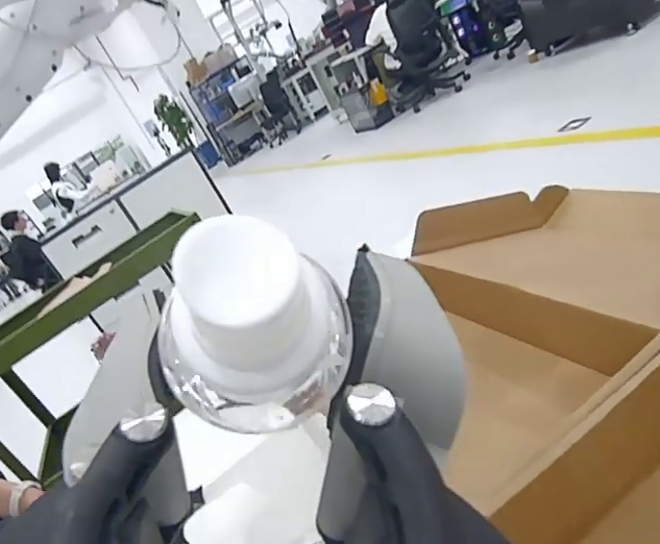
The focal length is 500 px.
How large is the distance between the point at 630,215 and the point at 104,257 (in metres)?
1.163

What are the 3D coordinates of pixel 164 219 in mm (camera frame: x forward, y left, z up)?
(1296, 452, 141)

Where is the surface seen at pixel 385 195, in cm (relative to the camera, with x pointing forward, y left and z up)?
(312.0, -30.6, 46.6)

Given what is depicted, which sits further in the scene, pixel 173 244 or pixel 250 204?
pixel 250 204

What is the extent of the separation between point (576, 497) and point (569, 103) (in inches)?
119.27

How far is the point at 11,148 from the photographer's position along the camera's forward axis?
19.122ft

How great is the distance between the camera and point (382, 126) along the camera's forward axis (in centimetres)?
485.1

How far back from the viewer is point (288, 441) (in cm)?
40.5

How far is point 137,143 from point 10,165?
1.582m

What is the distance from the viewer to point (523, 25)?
405.7 centimetres

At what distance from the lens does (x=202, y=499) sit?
1.238ft

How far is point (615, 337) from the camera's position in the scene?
384mm

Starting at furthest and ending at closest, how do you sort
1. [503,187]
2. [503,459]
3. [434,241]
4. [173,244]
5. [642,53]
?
1. [642,53]
2. [503,187]
3. [173,244]
4. [434,241]
5. [503,459]

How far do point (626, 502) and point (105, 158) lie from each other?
262.52 inches

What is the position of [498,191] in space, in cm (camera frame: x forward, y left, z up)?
(238.8, -75.3, 36.9)

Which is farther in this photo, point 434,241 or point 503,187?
point 503,187

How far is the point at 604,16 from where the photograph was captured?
352.2 centimetres

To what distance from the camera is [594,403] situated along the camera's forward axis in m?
0.322

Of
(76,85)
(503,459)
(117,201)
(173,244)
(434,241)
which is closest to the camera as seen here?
(503,459)

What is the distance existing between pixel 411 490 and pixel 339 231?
287.2cm

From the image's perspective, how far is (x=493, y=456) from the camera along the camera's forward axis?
1.319ft

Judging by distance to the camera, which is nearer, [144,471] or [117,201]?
[144,471]

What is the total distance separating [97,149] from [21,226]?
1.363 metres
